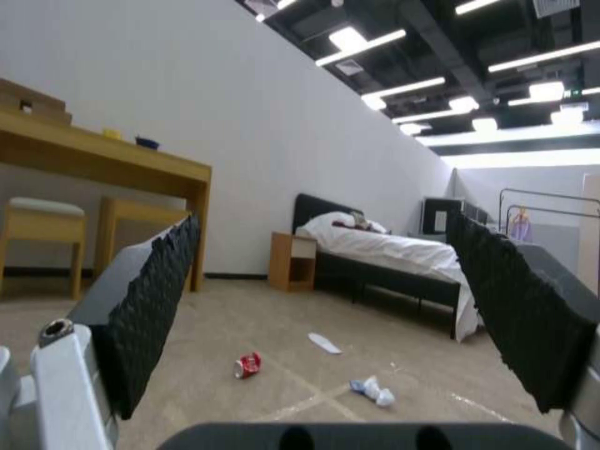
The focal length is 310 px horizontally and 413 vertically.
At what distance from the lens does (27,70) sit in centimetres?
200.9

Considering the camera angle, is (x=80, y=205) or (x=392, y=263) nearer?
(x=80, y=205)

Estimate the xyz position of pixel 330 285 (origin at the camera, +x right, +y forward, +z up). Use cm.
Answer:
(33.7, 339.8, -51.7)

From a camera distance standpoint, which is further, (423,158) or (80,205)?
(423,158)

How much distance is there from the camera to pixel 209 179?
7.897 feet

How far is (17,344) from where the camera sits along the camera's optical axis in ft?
3.868

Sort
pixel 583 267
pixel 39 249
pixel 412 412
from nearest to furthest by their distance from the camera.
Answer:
pixel 412 412 < pixel 39 249 < pixel 583 267

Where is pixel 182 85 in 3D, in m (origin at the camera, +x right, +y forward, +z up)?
(-1.034, 2.678, 0.909)

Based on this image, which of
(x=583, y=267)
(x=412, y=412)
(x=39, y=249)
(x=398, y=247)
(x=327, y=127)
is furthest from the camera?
(x=583, y=267)

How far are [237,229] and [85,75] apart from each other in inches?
60.47

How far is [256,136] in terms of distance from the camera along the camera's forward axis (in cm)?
321.3

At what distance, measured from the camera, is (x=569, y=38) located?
515.6cm

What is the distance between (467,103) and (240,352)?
770.5 cm

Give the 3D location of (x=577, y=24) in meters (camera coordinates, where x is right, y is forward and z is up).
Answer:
(4.375, 4.857, 2.368)

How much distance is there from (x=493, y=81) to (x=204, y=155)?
6.379 m

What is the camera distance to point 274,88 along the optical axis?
3.339m

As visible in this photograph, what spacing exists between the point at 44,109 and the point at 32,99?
0.060 m

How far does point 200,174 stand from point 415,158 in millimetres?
4212

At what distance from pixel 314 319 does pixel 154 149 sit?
4.781 feet

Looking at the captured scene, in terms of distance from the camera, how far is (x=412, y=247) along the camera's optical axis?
102.00 inches

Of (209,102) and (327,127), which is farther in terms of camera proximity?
(327,127)

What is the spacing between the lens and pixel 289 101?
348.7 centimetres

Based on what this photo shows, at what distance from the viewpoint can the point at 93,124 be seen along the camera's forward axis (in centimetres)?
225.3
